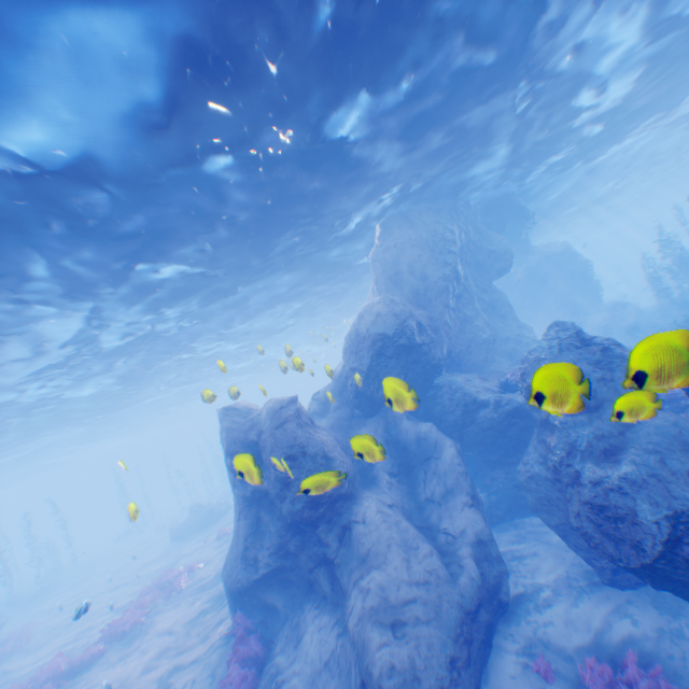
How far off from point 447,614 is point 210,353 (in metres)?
24.8

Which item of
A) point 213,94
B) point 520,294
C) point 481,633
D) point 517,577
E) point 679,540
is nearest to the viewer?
point 679,540

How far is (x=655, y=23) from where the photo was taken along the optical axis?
1138 cm

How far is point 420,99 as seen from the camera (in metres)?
10.2

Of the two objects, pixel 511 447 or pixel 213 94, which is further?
pixel 511 447

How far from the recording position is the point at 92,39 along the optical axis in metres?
5.66

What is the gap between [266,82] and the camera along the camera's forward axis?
301 inches

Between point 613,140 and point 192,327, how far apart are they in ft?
88.8

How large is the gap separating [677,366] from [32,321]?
1753 cm

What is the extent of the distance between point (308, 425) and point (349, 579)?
415 cm

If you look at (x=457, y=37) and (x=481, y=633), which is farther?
(x=457, y=37)

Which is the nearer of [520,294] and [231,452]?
[231,452]

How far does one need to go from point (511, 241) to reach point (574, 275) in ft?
27.7

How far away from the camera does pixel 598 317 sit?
2809 cm

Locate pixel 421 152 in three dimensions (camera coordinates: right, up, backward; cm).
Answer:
(288, 719, -1290)

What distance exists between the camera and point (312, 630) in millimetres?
8992

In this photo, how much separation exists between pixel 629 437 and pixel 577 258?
27874 mm

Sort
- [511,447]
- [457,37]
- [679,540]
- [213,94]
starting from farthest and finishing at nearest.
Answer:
[511,447] → [457,37] → [213,94] → [679,540]

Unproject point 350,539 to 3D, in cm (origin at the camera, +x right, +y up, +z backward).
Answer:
(16, -523, -923)

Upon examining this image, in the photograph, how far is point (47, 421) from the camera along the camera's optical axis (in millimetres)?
27016

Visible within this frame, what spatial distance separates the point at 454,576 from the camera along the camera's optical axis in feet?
27.6

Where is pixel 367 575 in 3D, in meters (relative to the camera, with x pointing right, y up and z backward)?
(0.56, -5.60, -8.35)

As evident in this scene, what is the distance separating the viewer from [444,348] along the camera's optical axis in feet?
46.4
